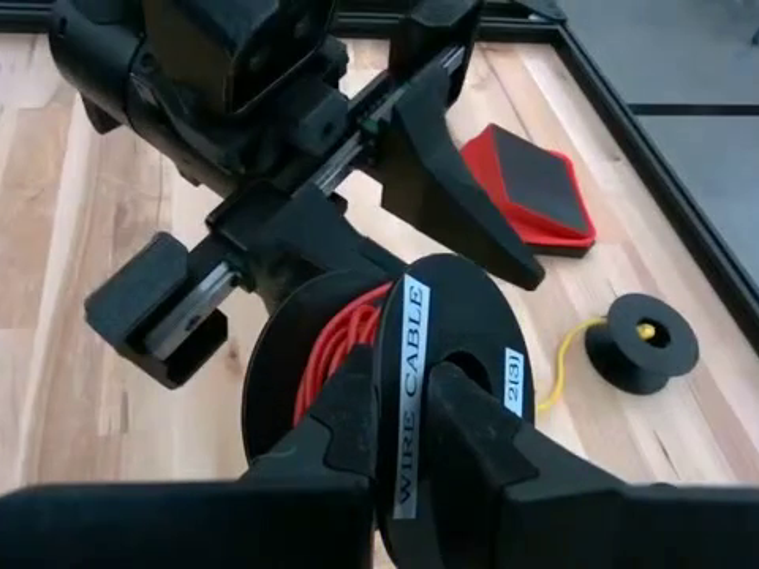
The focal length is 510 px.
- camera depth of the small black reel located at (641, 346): 36 cm
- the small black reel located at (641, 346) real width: 7 cm
